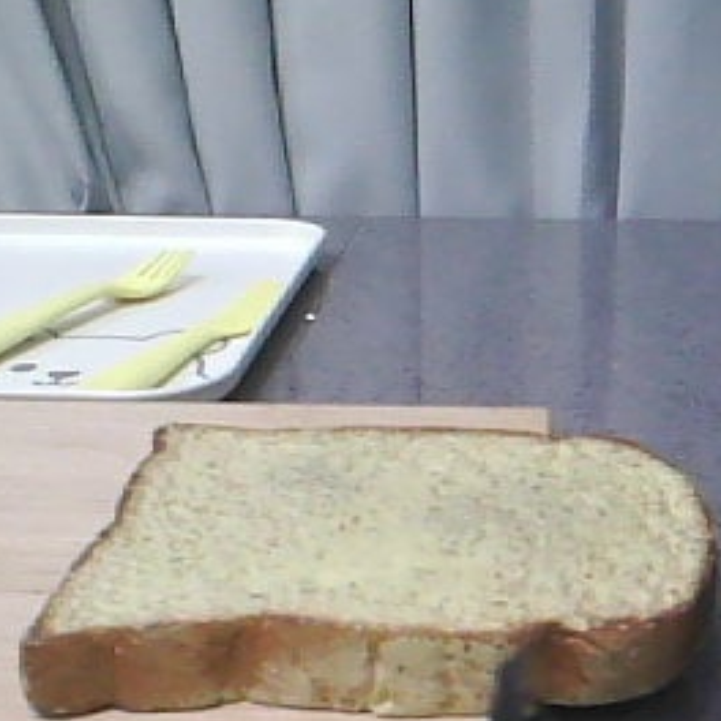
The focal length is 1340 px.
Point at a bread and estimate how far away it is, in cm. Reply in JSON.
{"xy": [309, 569], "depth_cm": 29.2}
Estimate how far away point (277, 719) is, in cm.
27.1
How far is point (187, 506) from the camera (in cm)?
32.2
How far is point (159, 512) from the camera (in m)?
0.320
